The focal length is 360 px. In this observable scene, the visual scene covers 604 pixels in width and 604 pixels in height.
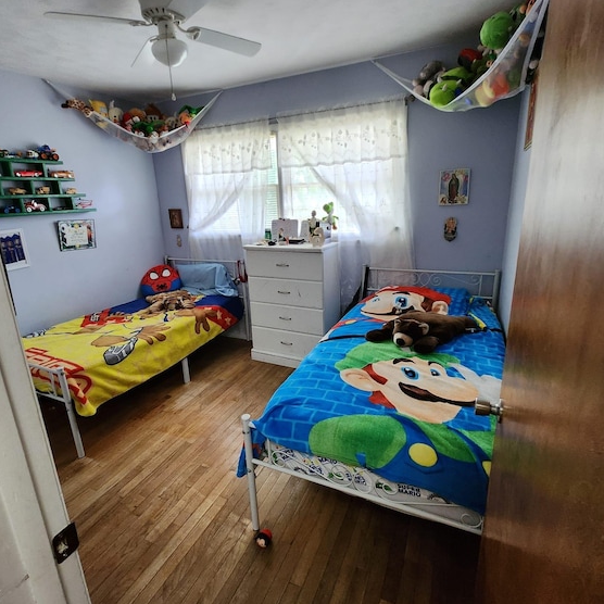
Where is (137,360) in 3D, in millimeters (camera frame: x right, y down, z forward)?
(-1191, 420, 2540)

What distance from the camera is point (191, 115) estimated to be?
11.1 ft

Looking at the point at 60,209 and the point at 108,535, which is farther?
the point at 60,209

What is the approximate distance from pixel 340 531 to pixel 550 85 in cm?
182

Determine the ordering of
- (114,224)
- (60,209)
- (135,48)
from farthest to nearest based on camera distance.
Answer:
(114,224), (60,209), (135,48)

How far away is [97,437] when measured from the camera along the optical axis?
2406mm

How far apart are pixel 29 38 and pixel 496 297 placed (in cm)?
374

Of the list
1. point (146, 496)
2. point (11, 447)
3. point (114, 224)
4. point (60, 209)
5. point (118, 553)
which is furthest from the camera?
point (114, 224)

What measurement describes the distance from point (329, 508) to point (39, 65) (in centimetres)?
365

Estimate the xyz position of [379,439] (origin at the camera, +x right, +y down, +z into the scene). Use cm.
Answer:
(29, 52, 135)

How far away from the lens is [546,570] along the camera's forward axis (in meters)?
0.51

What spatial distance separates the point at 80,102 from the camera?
303 cm

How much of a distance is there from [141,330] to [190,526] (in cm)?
159

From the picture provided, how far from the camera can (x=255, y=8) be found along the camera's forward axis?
80.8 inches

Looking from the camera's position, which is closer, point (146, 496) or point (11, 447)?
point (11, 447)

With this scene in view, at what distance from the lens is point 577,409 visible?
462 mm

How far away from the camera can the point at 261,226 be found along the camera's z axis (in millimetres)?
3660

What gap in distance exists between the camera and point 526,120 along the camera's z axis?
2180 millimetres

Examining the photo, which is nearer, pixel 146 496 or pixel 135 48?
pixel 146 496

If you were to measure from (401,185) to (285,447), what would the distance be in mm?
2394

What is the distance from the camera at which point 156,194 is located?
4097mm

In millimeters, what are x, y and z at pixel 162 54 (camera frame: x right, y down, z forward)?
(-790, -1395, 1990)

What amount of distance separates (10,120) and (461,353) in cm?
369
